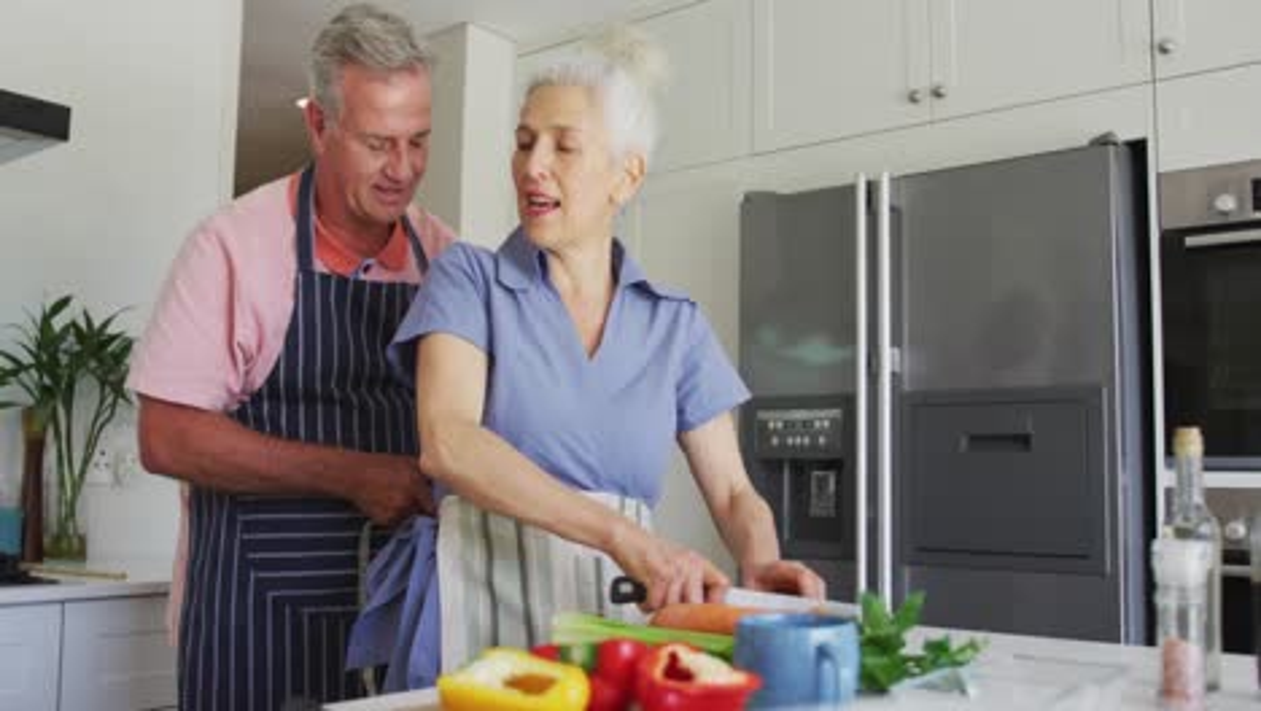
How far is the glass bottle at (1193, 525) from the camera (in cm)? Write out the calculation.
Opposite edges: (1173, 432), (1220, 688)
Physical size: about 19.1 cm
Size in pixels = sqrt((1220 - 1173)^2 + (688 - 432)^2) = 260 px
Focal length: about 1190 px
Depth = focal length * physical size / size in pixels = 1190 * 19.1 / 260 = 87.4 cm
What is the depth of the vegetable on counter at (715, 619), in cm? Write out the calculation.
Opposite edges: (650, 624), (766, 611)
Physical size: about 7.9 cm
Size in pixels = sqrt((766 - 650)^2 + (624 - 611)^2) = 117 px
Depth = focal length * physical size / size in pixels = 1190 * 7.9 / 117 = 80.4 cm
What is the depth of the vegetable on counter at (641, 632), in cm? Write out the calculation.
Opposite edges: (553, 627), (734, 643)
Physical size: about 11.3 cm
Size in pixels = sqrt((734 - 553)^2 + (643 - 627)^2) = 182 px
Depth = focal length * physical size / size in pixels = 1190 * 11.3 / 182 = 73.9 cm
